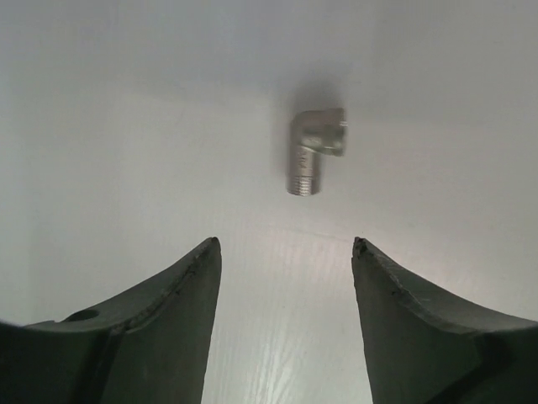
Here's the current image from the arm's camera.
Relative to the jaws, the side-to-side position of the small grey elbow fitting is 1.8 cm to the right.
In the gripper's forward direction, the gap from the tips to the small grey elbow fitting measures 8.0 cm.
